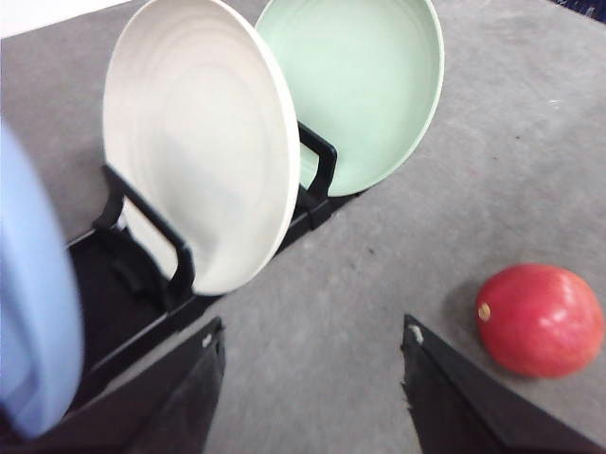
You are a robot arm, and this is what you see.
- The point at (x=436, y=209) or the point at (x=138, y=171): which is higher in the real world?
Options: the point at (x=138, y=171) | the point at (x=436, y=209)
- the point at (x=138, y=171)
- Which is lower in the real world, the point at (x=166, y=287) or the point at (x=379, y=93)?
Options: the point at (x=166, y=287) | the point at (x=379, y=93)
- the point at (x=166, y=287)
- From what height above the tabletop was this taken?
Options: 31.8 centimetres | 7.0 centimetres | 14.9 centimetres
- 31.8 centimetres
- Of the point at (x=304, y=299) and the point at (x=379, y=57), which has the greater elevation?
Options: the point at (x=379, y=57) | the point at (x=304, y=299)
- the point at (x=379, y=57)
